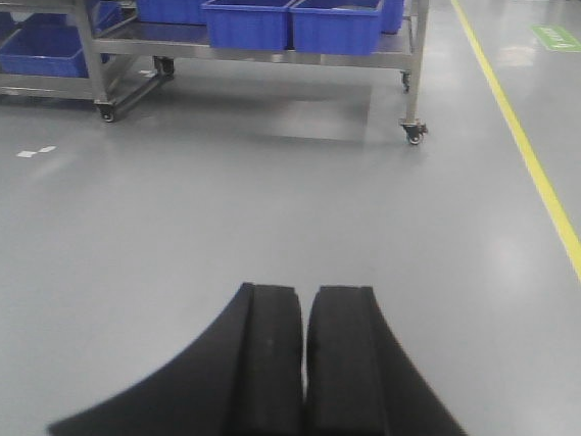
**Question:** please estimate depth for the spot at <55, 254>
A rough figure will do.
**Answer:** 1.6 m.

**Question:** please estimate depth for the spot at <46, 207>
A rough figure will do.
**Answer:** 1.8 m.

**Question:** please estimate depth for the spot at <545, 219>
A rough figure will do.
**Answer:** 1.8 m.

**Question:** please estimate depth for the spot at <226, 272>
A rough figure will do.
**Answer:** 1.5 m.

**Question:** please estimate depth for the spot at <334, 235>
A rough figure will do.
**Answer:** 1.7 m.

